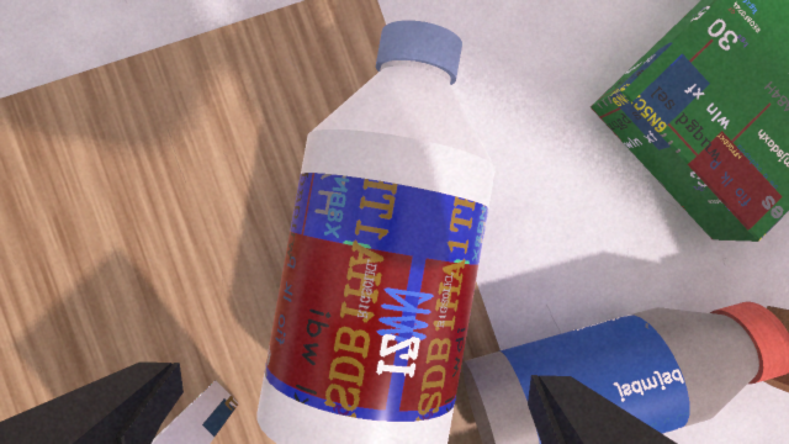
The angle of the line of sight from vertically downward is 3°.
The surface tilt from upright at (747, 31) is 90°.
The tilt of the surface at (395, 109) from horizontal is 39°.
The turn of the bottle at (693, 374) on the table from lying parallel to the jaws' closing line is 16°.
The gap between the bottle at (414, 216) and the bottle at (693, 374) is 6mm.
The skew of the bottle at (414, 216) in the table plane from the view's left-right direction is 80°.
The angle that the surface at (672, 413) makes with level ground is 21°.
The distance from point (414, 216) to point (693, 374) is 118mm.
